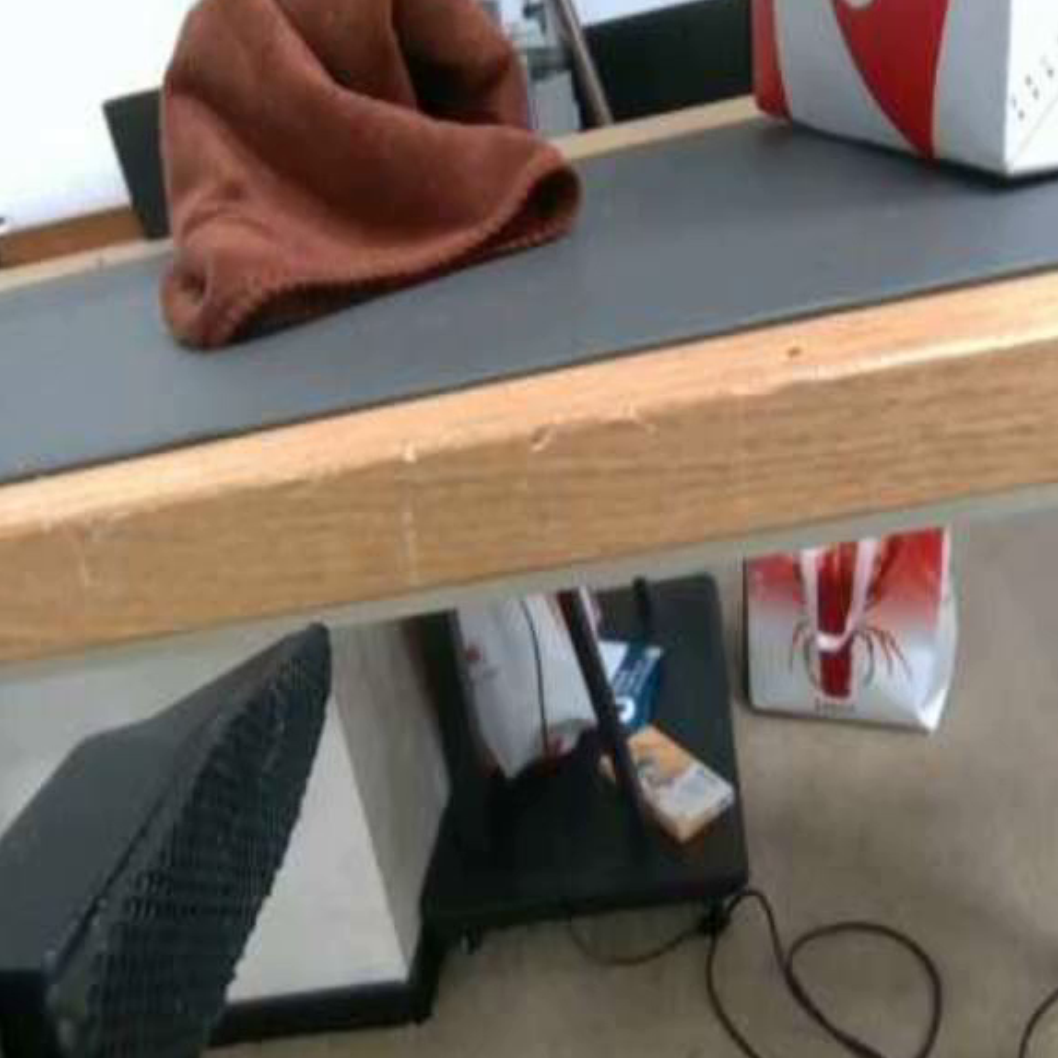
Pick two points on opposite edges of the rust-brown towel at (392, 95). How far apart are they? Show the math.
Physical size ≈ 12.5 cm
Opposite edges: (166, 169), (515, 56)
Size in pixels = √((515 - 166)² + (169 - 56)²) = 367 px
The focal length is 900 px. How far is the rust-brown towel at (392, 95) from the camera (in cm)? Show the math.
Depth = focal length × physical size / size in pixels = 900 × 12.5 / 367 = 30.7 cm
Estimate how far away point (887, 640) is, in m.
1.38
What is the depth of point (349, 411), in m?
0.19
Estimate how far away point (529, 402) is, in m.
0.18
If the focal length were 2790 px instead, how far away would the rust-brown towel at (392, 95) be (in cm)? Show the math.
Depth = focal length × physical size / size in pixels = 2790 × 12.5 / 367 = 95.0 cm
